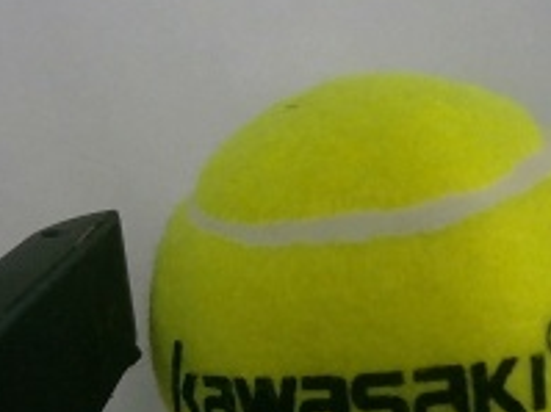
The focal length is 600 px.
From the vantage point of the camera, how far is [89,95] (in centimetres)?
14.4

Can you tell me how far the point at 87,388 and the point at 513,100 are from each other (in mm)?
98

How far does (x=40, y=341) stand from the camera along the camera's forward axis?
0.073 meters

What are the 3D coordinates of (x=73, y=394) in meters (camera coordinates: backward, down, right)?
(-0.080, 0.024, -0.026)

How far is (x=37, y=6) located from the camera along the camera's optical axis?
5.98 inches

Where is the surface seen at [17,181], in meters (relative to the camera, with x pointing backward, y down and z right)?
(-0.142, -0.005, -0.056)

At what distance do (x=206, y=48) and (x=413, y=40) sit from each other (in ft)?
0.152

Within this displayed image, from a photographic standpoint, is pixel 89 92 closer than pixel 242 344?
No

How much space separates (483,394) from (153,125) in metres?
0.106

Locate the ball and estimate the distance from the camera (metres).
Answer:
[397,322], 0.047 metres

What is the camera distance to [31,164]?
0.142 metres

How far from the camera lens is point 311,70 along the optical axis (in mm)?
135

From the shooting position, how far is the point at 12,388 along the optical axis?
67 millimetres

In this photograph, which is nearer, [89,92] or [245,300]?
[245,300]

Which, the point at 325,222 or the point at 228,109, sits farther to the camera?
the point at 228,109

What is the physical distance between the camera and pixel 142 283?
0.126 m

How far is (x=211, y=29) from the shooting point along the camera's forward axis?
0.142 metres

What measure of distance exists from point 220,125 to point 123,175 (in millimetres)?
24
